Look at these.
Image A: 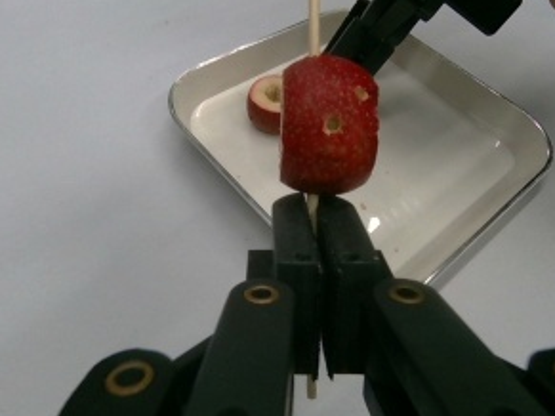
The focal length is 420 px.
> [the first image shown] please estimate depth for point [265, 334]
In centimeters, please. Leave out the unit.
6.2
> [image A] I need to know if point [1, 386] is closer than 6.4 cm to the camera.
Nope.
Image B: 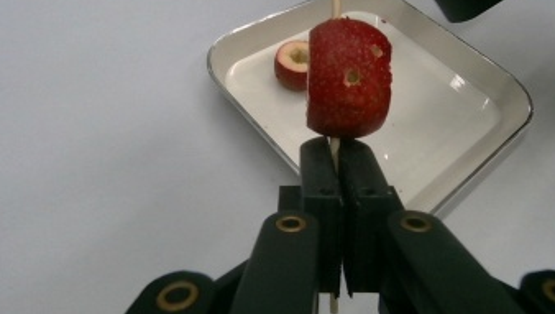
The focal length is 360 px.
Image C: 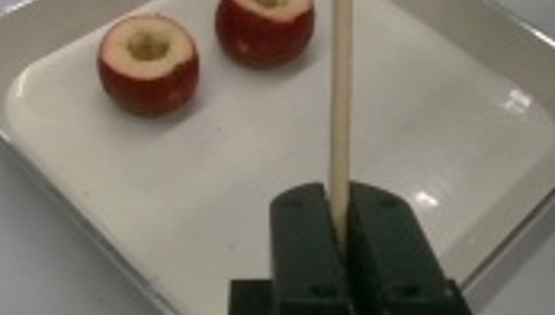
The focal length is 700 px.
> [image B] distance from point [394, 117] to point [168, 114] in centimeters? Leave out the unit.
12.9
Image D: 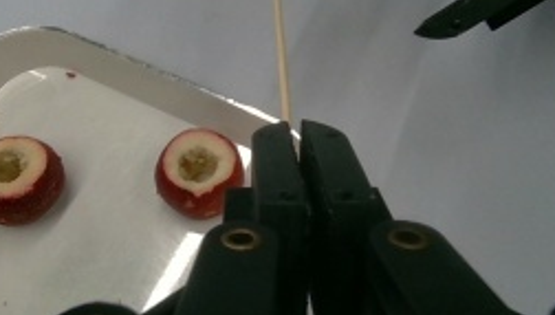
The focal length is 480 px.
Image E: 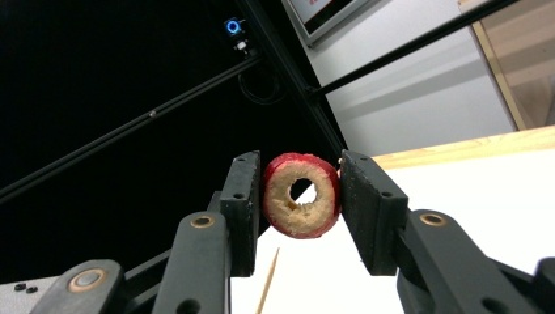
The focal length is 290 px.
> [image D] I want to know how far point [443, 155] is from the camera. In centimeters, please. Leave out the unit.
19.3
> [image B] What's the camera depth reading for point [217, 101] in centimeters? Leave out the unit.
20.7
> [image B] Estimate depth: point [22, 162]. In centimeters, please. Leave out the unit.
17.9
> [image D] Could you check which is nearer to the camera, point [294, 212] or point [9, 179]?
point [294, 212]
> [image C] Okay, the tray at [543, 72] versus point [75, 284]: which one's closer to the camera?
point [75, 284]
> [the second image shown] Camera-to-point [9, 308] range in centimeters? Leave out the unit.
14.4
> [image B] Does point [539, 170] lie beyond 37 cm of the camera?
Nope.
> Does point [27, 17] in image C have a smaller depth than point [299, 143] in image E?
Yep.
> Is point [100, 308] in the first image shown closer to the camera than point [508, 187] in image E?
Yep.
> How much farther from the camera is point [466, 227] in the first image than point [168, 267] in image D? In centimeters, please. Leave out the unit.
2.7
